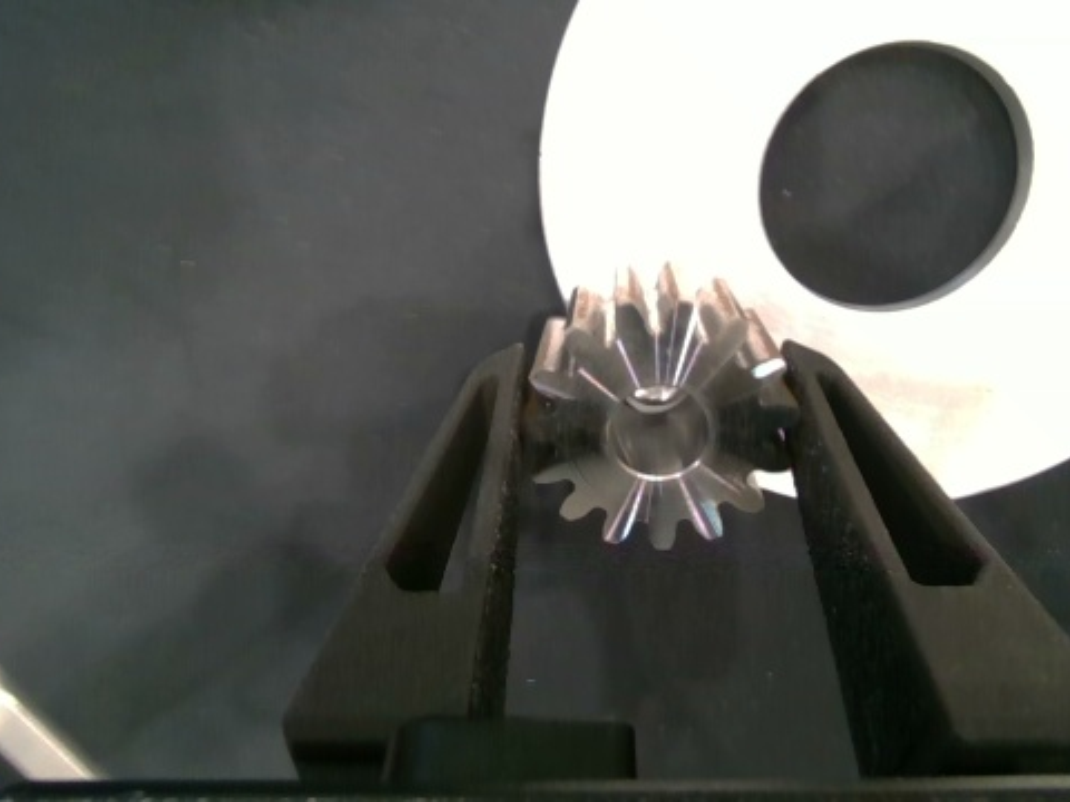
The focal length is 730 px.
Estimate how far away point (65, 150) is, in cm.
17.4
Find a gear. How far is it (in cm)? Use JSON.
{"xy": [658, 366], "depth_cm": 10.8}
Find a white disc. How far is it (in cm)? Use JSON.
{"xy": [990, 368], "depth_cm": 14.5}
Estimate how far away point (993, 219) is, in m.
0.14
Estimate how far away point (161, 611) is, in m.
0.21
